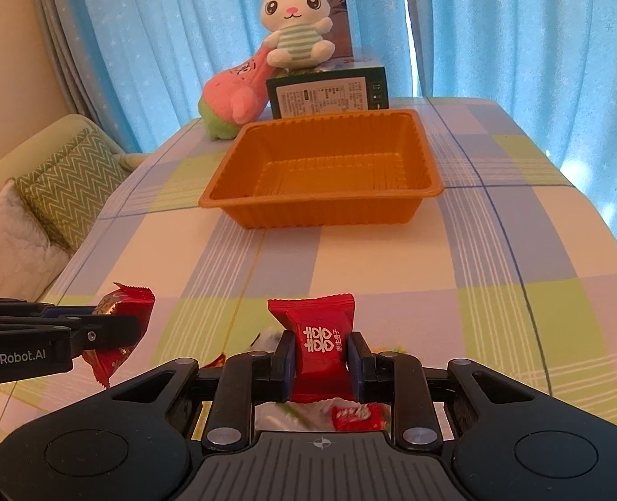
For this image, is the camera closer to the small red wrapped candy at x=358, y=416 or not, when compared with the point at x=509, y=97?
A) No B) Yes
=> B) Yes
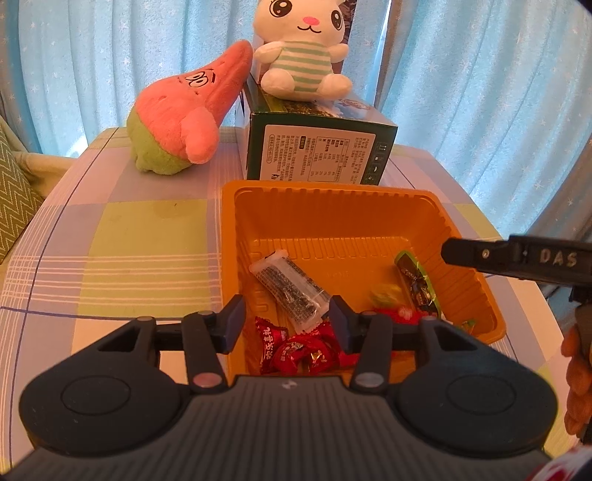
For this image, is the camera closer to the small yellow-green packet at x=385, y=296 or not, when compared with the point at x=488, y=50?
A) Yes B) No
=> A) Yes
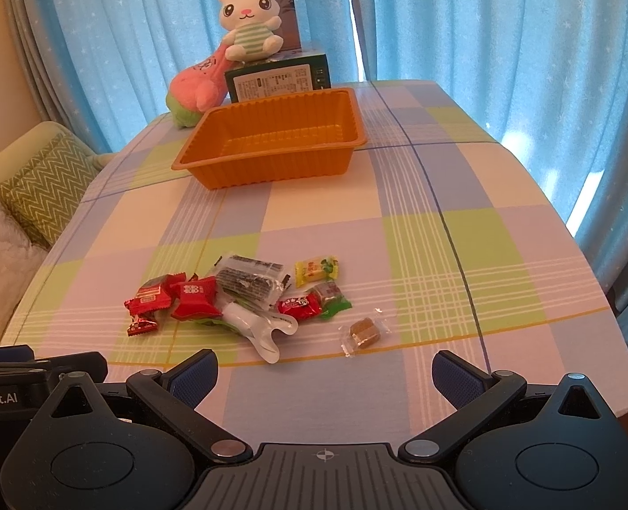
For this image, is the camera closer to the point at x=140, y=173 or not, when compared with the brown candy at x=365, y=331?
A) Yes B) No
=> B) No
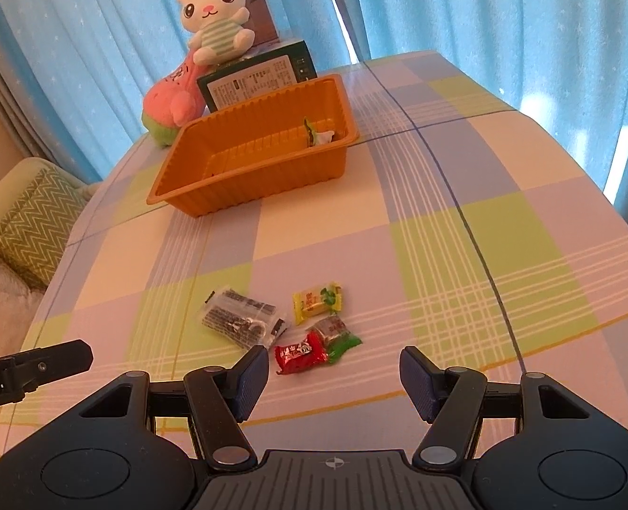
For this image, is the camera closer to the red packet at x=300, y=354 or not, when compared with the checked tablecloth at x=477, y=244?
A) No B) Yes
=> B) Yes
